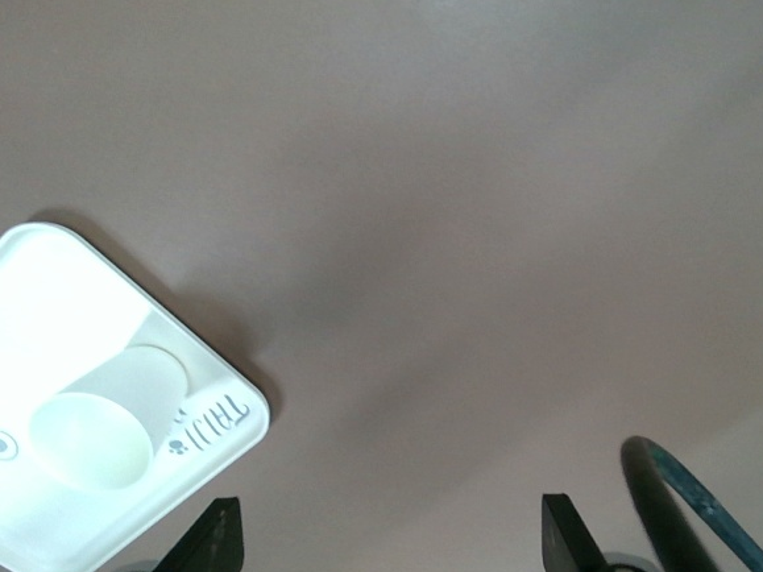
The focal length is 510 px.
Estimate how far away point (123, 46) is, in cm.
29.5
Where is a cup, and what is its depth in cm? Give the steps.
Position in the image: (98, 434)
Opposite edges: (84, 375), (147, 469)
Span in the image = sqrt((147 - 84)^2 + (469 - 375)^2) = 113 px
Real span ≈ 7.1 cm
Distance from the camera = focal length * real span / span in the image = 510 * 7.1 / 113 = 32.0 cm
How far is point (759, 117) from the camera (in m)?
0.316
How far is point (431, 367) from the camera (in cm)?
38.6
